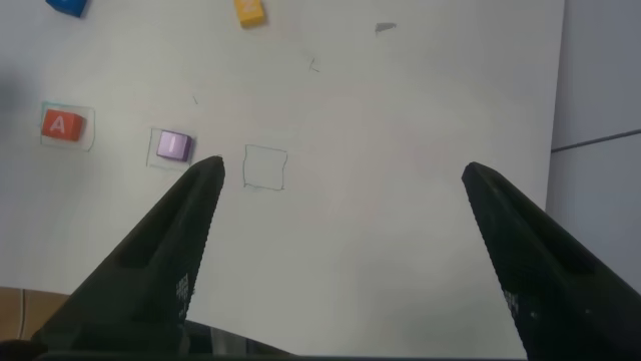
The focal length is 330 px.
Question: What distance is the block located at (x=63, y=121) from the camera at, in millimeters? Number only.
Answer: 353

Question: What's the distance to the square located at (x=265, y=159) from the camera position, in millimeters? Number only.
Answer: 386

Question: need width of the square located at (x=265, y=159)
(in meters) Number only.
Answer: 0.048

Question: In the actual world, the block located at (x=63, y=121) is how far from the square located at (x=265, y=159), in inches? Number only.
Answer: 8.8

